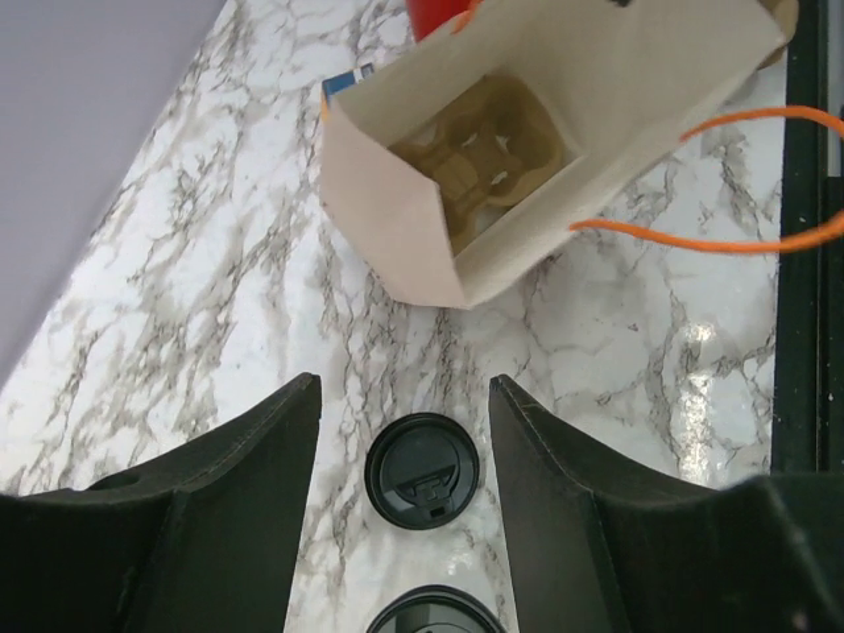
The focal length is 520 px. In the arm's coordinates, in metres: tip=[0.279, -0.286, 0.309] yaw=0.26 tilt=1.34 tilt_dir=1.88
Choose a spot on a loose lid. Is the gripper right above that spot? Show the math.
Loose lid: at (422, 470)
Spot straight below the gripper: (494, 507)
Gap right in the picture ≈ -0.055 m
Gap up in the picture ≈ 0.029 m
Picture right, in the arm's axes = (cos(yaw), sin(yaw)) = (cos(0.26), sin(0.26)) = (0.966, 0.257)
Picture up, in the arm's axes = (-sin(yaw), cos(yaw)) = (-0.257, 0.966)
Move = gap right × picture right + gap up × picture up = -0.055 × (0.966, 0.257) + 0.029 × (-0.257, 0.966) = (-0.061, 0.014) m
Target = tip + move = (0.279, -0.286) + (-0.061, 0.014) = (0.218, -0.272) m
Length of the move = √((-0.061)² + 0.014²) = 0.063 m
Lined up (within 0.02 m)? 0.063 ≥ 0.02, so no
